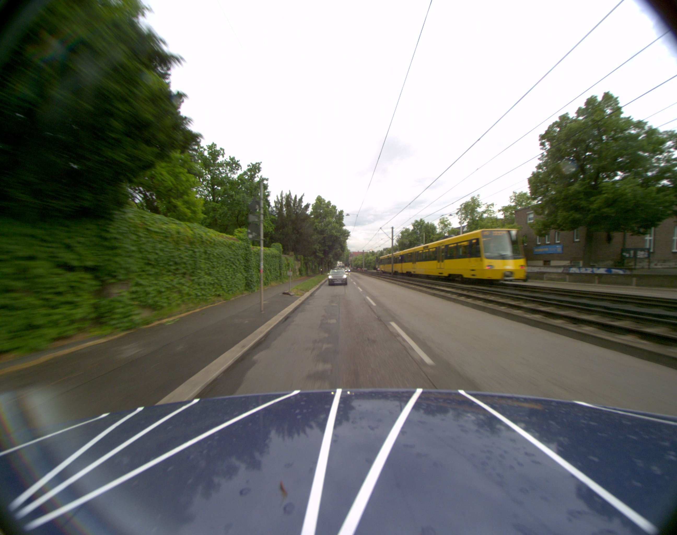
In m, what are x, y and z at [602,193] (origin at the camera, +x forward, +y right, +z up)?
(19.62, 21.64, 6.30)

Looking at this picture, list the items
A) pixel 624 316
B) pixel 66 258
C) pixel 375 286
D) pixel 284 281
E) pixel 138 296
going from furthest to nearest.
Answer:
1. pixel 284 281
2. pixel 375 286
3. pixel 624 316
4. pixel 138 296
5. pixel 66 258

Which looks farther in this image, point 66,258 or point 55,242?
point 66,258

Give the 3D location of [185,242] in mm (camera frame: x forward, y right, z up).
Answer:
(7844, -5102, 914)

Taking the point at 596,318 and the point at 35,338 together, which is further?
the point at 596,318

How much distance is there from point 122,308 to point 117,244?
141cm

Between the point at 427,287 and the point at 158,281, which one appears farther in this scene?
the point at 427,287

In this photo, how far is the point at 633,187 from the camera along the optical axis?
17.6 metres

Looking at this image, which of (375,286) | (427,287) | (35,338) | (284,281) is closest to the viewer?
(35,338)

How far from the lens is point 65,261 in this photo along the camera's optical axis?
4.36 meters

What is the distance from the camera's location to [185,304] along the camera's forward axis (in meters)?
7.83

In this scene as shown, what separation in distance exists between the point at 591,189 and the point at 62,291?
3689 cm

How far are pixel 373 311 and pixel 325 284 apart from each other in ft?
49.9

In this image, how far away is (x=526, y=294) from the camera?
37.6 ft

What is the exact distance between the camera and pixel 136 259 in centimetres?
597

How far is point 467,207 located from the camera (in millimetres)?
44663

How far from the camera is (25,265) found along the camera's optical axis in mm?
3722

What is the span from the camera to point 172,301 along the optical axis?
732 cm

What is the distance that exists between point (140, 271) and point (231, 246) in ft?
17.5

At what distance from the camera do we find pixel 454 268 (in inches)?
692

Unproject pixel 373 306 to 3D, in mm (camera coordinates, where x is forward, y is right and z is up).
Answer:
(9919, 1419, -1528)

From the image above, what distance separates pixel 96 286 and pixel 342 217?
39546 mm

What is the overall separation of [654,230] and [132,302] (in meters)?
42.7
